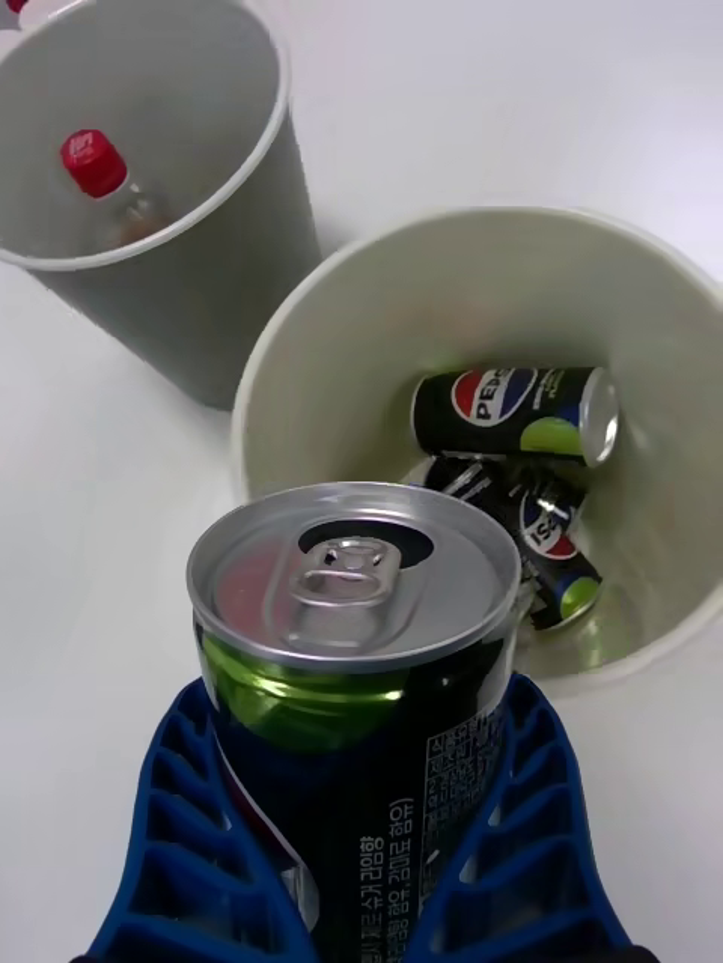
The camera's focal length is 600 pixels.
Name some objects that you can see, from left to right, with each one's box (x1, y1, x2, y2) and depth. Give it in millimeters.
1. gray bin: [0, 0, 319, 409], 405 mm
2. plastic bottle: [60, 129, 170, 253], 382 mm
3. beige bin: [232, 209, 723, 679], 316 mm

